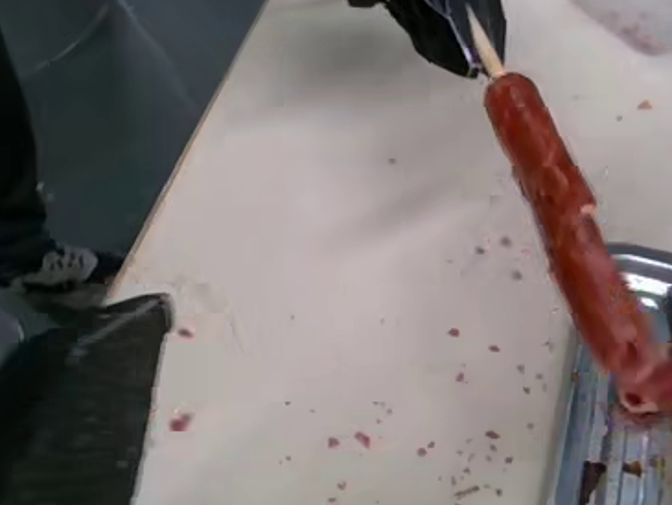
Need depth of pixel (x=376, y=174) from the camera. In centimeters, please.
It's 32.0cm away.

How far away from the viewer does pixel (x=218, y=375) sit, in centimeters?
It's roughly 25.5cm from the lens.

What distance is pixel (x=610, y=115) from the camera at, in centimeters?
I'd estimate 34.8cm.

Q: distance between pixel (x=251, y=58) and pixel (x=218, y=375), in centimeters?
Roughly 18.8cm in a straight line.

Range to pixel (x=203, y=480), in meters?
Estimated at 0.231m.

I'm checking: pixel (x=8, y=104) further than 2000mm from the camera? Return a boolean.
False

